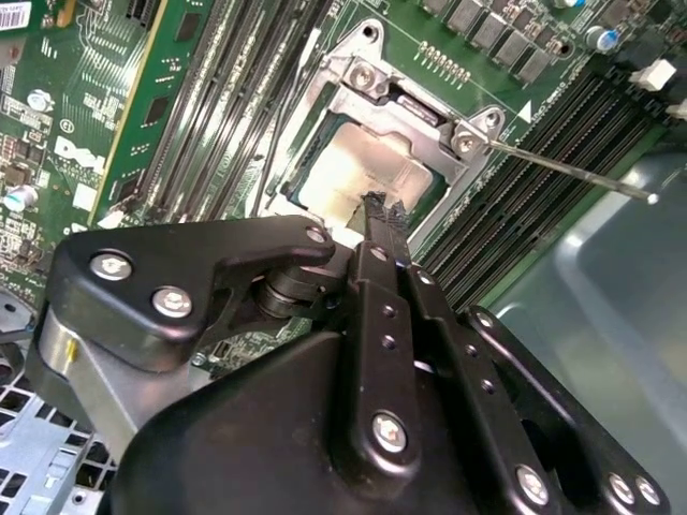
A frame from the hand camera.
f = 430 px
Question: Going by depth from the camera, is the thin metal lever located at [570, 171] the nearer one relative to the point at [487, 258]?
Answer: Yes

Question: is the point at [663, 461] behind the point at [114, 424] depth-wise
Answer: Yes

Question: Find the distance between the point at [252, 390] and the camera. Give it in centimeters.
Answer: Depth: 6.7 centimetres.

